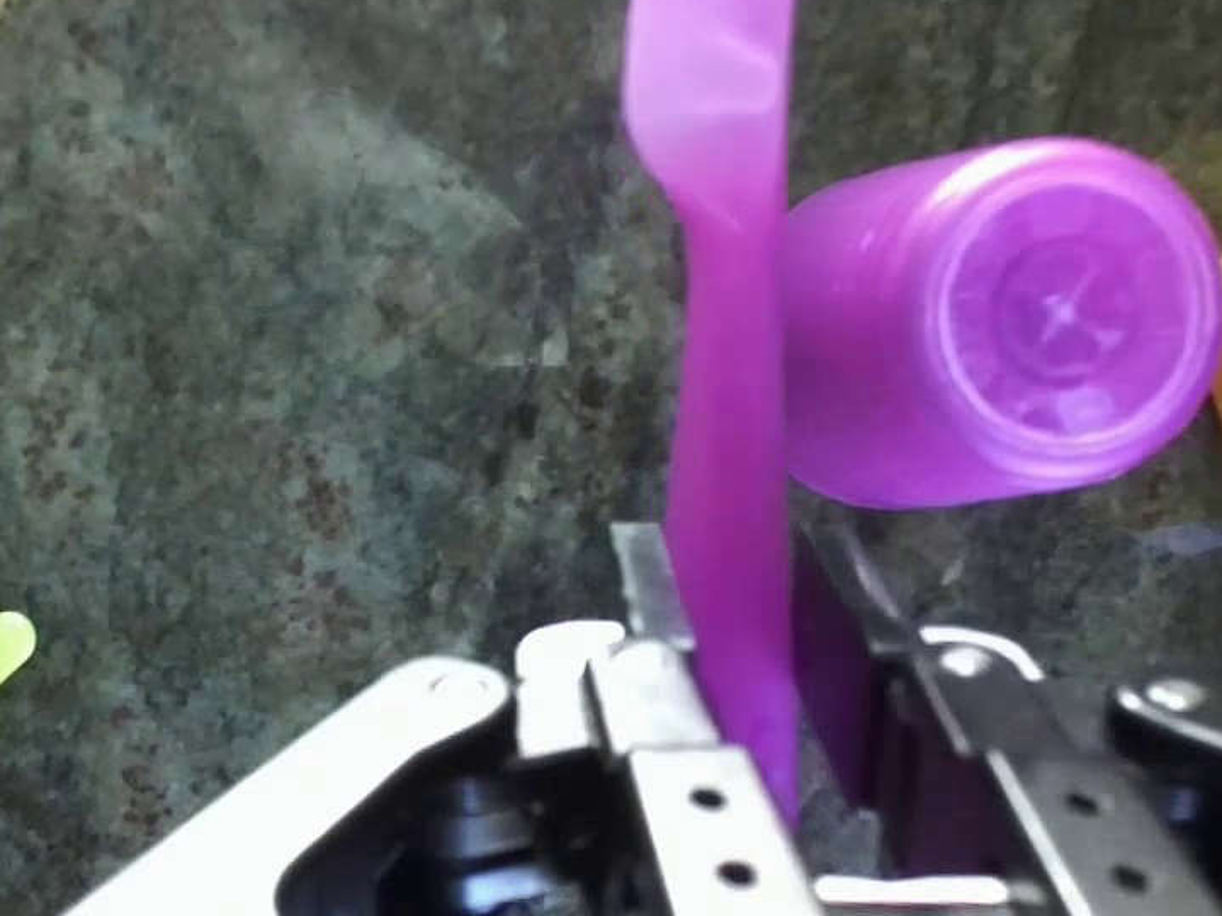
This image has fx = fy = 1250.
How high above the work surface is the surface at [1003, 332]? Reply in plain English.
Its height is 83 mm.
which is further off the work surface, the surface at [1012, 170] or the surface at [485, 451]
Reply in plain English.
It's the surface at [1012, 170].
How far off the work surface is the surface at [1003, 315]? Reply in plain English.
Its height is 83 mm.
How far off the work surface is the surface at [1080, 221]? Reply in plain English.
Its height is 84 mm.
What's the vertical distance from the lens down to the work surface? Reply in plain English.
It's 283 mm up.
